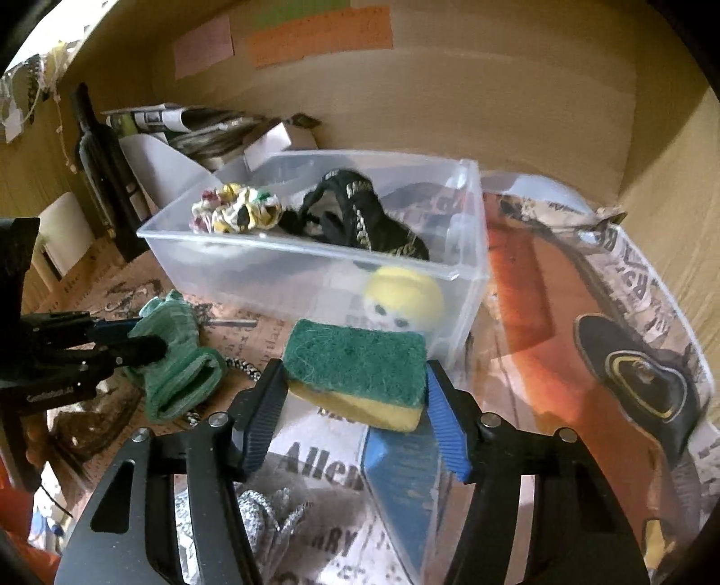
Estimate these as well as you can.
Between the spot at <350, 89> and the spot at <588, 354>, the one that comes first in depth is the spot at <588, 354>.
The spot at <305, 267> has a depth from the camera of 13.9 cm.
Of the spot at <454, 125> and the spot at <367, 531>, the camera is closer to the spot at <367, 531>.
